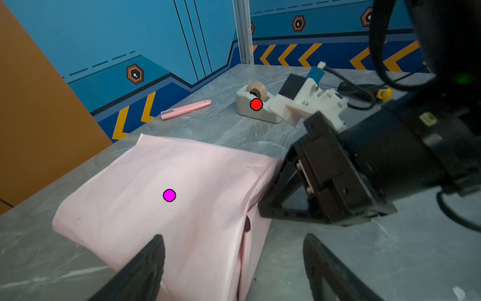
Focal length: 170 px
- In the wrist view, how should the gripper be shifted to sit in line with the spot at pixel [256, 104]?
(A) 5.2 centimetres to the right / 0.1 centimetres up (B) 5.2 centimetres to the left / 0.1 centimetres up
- (A) 5.2 centimetres to the right / 0.1 centimetres up
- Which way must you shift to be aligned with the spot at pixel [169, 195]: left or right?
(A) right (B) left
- (B) left
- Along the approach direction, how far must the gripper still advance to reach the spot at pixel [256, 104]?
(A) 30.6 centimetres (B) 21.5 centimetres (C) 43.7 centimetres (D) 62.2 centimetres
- (A) 30.6 centimetres
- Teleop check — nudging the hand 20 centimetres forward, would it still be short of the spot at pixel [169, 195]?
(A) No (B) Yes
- (A) No
